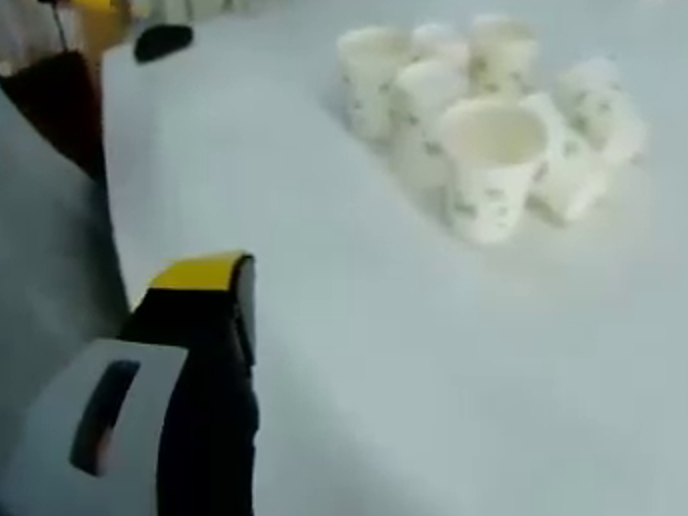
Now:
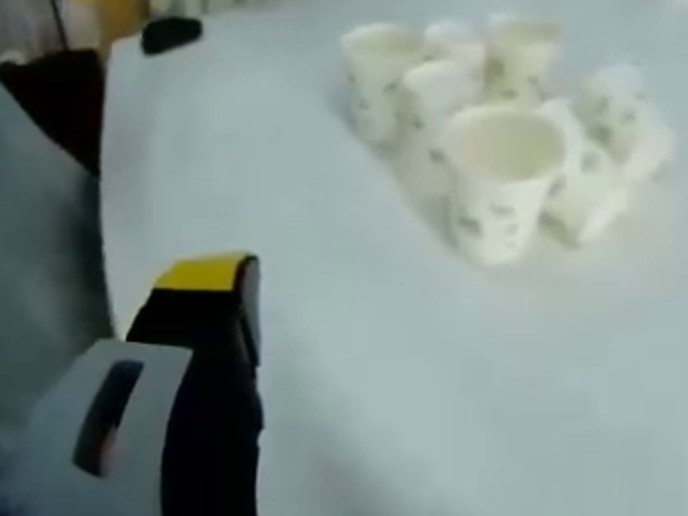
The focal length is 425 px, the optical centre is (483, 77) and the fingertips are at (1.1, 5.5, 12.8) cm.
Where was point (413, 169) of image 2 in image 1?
[407, 161]
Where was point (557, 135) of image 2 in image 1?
[539, 125]
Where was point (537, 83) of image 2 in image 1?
[519, 78]
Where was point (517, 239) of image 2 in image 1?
[507, 220]
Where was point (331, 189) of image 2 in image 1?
[331, 184]
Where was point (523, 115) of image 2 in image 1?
[508, 107]
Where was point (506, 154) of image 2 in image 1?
[497, 143]
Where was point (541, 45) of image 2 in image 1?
[522, 42]
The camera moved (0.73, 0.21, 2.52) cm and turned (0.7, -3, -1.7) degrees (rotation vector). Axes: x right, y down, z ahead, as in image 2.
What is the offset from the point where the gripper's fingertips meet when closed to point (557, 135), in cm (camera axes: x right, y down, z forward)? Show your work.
In image 1: (539, 125)
Lens distortion: small
Corrected for the turn = (539, 125) rotated by (-0.7, 3, 1.7) degrees = (560, 133)
Disparity in x = 560 - 557 = 3 px, too small to triangulate
Estimated depth ~ 26.9 cm
Right of the camera = (x - centre x) * depth / focal length = (557 - 483) * 26.9 / 425 = 4.7 cm
Down from the camera = (y - centre y) * depth / focal length = (135 - 77) * 26.9 / 425 = 3.7 cm
Offset = (right, down, depth) - fingertips = (4.7, 3.7, 26.9) - (1.1, 5.5, 12.8) = (3.6, -1.8, 14.1) cm
If I closed now, would that point be between the fingertips? no
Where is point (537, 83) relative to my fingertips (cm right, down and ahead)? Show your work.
In image 1: (519, 78)
Lens distortion: small
Corrected for the turn = (519, 78) rotated by (-0.7, 3, 1.7) degrees = (541, 85)
Disparity in x = 541 - 537 = 4 px, too small to triangulate
Estimated depth ~ 37.8 cm
Right of the camera = (x - centre x) * depth / focal length = (537 - 483) * 37.8 / 425 = 4.8 cm
Down from the camera = (y - centre y) * depth / focal length = (83 - 77) * 37.8 / 425 = 0.5 cm
Offset = (right, down, depth) - fingertips = (4.8, 0.5, 37.8) - (1.1, 5.5, 12.8) = (3.7, -5.0, 25.0) cm
If I closed now, would that point be between the fingertips? no
